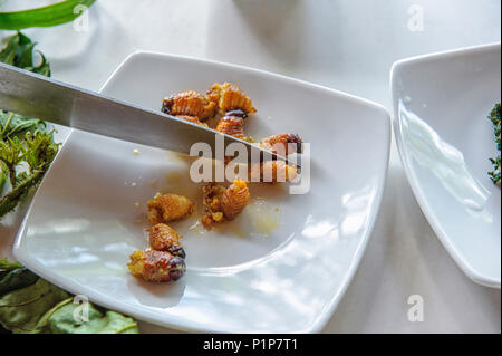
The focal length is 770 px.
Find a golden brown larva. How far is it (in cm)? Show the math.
Pixel: (156, 266)
Edge pixels: (127, 263), (185, 269)
Span in pixels = √((185 - 127)² + (269 - 263)²) = 58 px
Physical span ≈ 3.5 cm
Distance = focal length · physical span / span in pixels = 770 · 3.5 / 58 = 46.5 cm
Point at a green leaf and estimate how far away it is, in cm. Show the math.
Pixel: (86, 327)
Edge pixels: (42, 320), (136, 325)
Span in pixels = √((136 - 42)² + (325 - 320)²) = 94 px
Physical span ≈ 5.4 cm
Distance = focal length · physical span / span in pixels = 770 · 5.4 / 94 = 44.2 cm
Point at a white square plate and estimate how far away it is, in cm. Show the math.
Pixel: (241, 253)
Edge pixels: (20, 233), (382, 190)
Span in pixels = √((382 - 20)² + (233 - 190)²) = 365 px
Physical span ≈ 23.3 cm
Distance = focal length · physical span / span in pixels = 770 · 23.3 / 365 = 49.2 cm
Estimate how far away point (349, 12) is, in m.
0.633
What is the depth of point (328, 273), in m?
0.460
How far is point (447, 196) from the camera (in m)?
0.441
